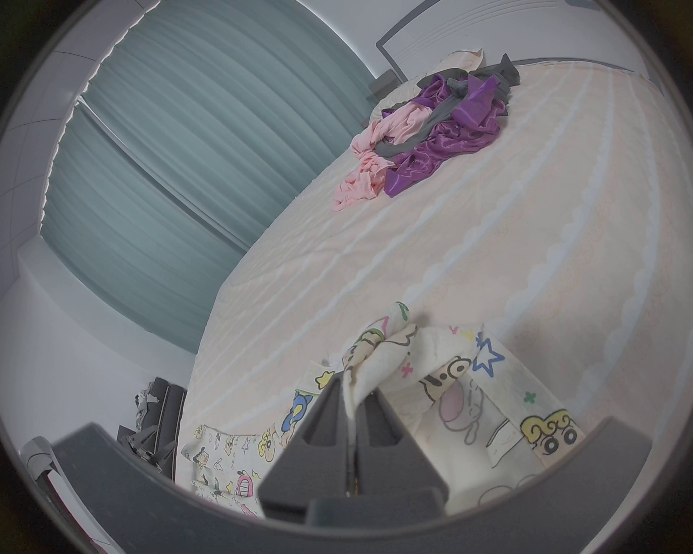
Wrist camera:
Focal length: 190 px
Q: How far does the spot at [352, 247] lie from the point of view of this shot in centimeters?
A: It's about 29.8 cm away.
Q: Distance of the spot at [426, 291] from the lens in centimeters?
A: 16.9 cm.
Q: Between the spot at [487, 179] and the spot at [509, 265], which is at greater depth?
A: The farther one is the spot at [487, 179].
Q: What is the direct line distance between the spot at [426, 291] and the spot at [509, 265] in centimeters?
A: Estimated: 7.8 cm.
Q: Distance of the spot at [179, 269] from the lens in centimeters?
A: Roughly 135.9 cm from the viewpoint.
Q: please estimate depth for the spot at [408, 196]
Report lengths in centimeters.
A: 27.7 cm or so.
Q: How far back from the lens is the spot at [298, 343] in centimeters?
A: It's about 25.3 cm away.
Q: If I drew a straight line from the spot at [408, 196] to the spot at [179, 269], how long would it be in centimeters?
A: Estimated: 196.3 cm.
